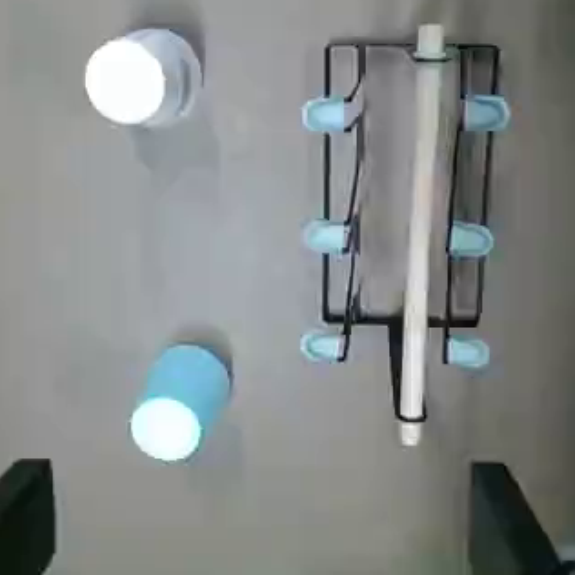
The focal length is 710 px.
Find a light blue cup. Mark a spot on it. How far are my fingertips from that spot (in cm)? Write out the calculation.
Where the fingertips would meet: at (266, 472), depth ≈ 15.6 cm
Light blue cup: at (188, 383), depth ≈ 56.8 cm
Forward = object depth − fingertip depth = 56.8 − 15.6 = 41.2 cm
Right of the fingertips ≈ -8.4 cm
Down from the fingertips ≈ 6.2 cm
Straight-line distance = √(forward² + right² + down²) = √(41.2² + (-8.4)² + 6.2²) = 42.5 cm
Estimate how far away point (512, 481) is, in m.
0.128
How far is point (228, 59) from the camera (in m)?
0.561
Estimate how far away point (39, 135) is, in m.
0.588
